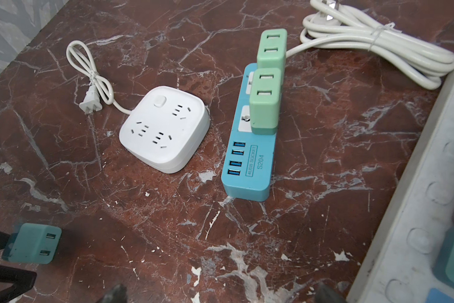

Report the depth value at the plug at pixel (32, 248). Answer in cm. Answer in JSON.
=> {"answer_cm": 22.4}
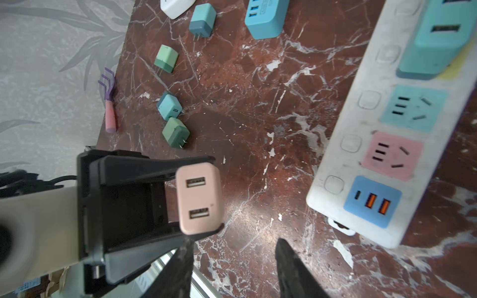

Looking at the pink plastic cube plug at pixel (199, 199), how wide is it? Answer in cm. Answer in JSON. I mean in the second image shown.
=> {"answer_cm": 2.8}
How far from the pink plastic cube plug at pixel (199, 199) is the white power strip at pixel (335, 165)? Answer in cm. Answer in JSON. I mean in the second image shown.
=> {"answer_cm": 14.4}
